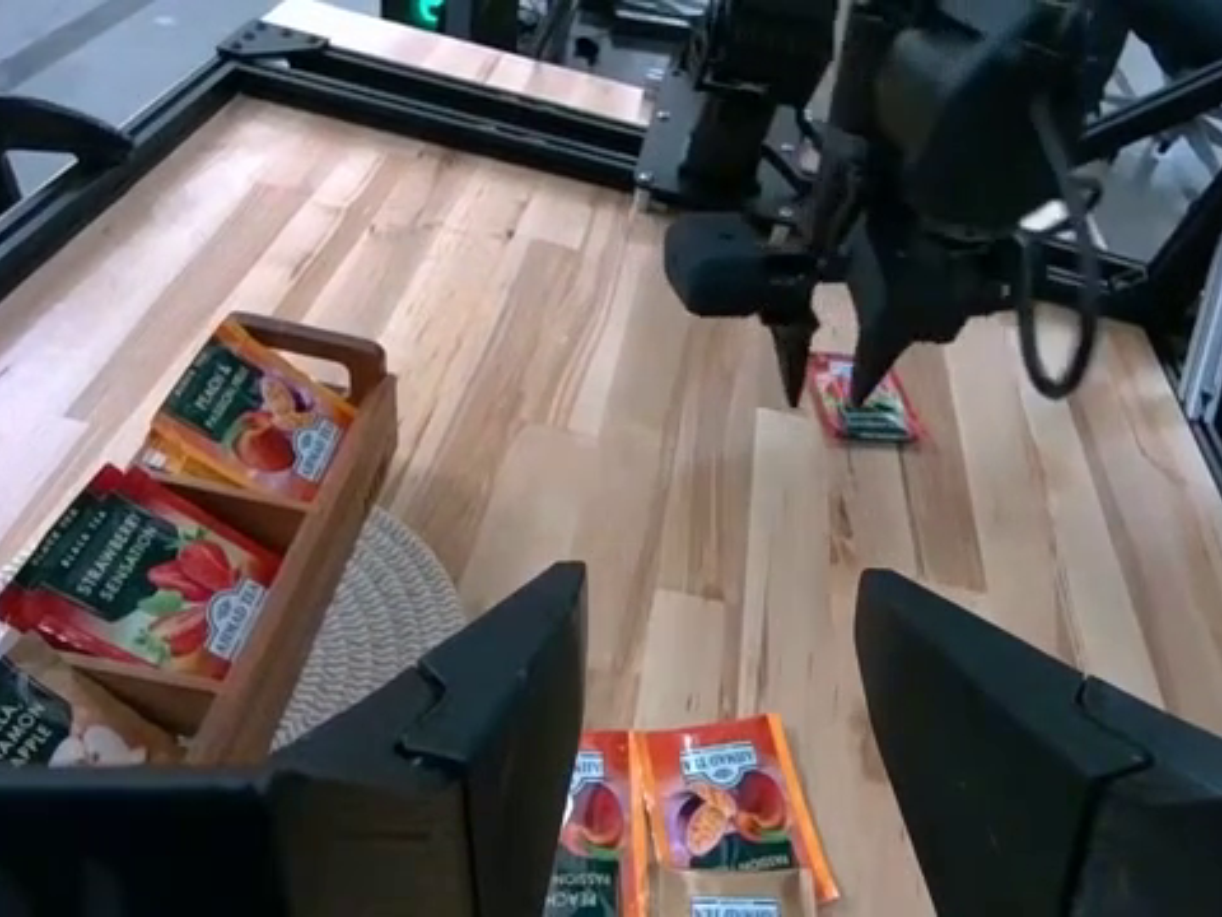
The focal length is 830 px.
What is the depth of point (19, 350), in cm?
40.7
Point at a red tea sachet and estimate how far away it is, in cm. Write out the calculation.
Position in the image: (729, 818)
Opposite edges: (652, 835), (804, 801)
Size in pixels = √((804 − 652)² + (835 − 801)²) = 156 px
Real size ≈ 6.5 cm
Distance from the camera = focal length × real size ÷ size in pixels = 830 × 6.5 ÷ 156 = 34.6 cm
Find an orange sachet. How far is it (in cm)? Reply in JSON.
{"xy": [248, 421], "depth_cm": 33.5}
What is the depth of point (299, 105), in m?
0.61
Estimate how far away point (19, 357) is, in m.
0.40
